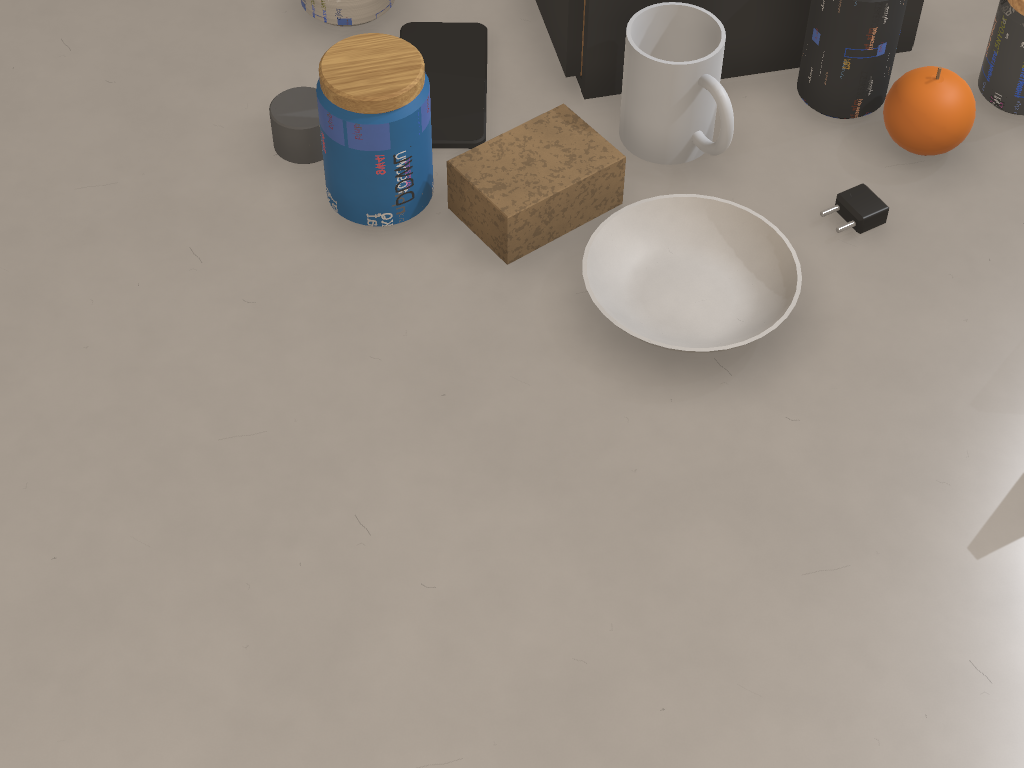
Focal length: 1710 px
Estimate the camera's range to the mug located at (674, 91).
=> Approx. 1.23 m.
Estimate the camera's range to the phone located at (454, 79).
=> Approx. 1.34 m.
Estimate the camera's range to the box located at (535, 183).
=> Approx. 1.20 m.
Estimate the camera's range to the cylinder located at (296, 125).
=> Approx. 1.26 m.
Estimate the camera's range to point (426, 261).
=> Approx. 1.22 m.
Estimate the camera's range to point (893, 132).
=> Approx. 1.28 m.
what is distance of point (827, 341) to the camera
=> Approx. 1.17 m.
